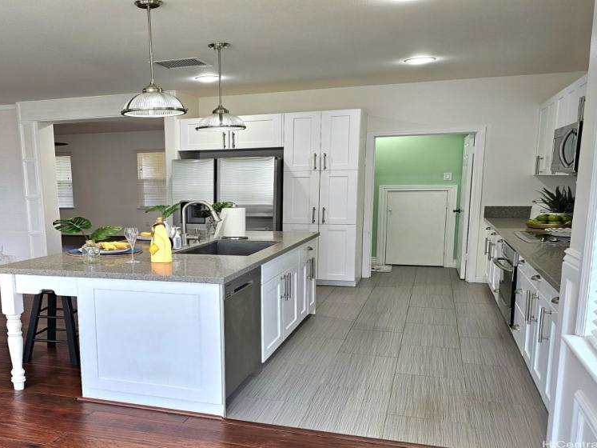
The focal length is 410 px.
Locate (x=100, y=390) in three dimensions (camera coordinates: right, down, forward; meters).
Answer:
(-1.15, 0.96, 2.40)

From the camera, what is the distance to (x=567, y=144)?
11.4 feet

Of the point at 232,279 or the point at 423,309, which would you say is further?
the point at 423,309

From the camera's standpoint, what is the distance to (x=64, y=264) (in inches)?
95.9

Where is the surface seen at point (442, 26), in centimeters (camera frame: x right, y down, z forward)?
(109, -150, 313)

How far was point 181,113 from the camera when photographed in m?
2.65

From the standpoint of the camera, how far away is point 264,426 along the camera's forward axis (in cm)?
219

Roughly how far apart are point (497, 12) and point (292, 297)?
8.28 feet

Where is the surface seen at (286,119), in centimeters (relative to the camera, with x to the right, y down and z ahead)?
(-15, -128, 506)

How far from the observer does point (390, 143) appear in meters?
6.23

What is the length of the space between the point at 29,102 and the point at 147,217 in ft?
12.4

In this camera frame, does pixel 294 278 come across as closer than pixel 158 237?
No

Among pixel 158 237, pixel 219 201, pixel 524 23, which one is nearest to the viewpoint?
pixel 158 237

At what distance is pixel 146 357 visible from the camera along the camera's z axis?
2.28 metres

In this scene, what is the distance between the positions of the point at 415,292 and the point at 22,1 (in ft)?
14.4

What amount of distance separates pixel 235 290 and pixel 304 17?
199 cm

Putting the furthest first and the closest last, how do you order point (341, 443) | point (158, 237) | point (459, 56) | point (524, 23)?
point (459, 56), point (524, 23), point (158, 237), point (341, 443)

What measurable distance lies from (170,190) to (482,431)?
15.0ft

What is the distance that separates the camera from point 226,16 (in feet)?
9.59

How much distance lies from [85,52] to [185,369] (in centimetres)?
300

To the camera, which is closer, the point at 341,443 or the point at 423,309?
the point at 341,443

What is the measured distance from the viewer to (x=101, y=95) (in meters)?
5.50

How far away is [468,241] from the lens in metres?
5.18
